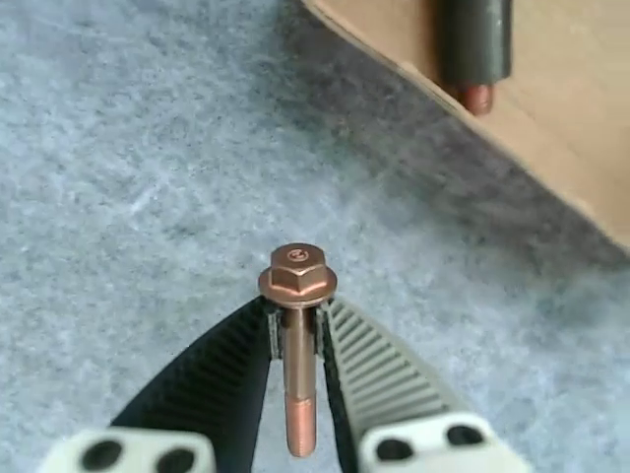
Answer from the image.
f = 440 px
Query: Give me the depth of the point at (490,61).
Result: 0.116m
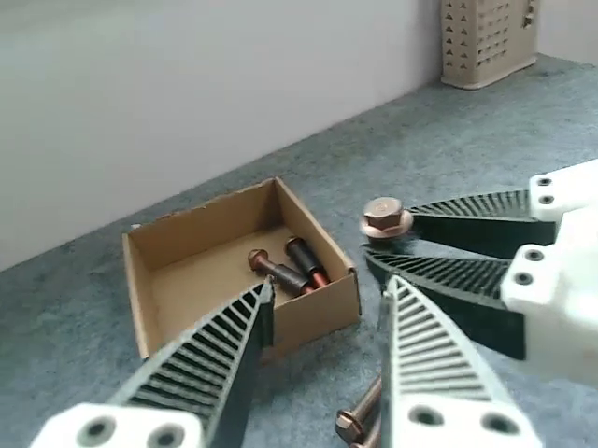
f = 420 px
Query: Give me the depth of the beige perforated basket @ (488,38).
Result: 0.530m
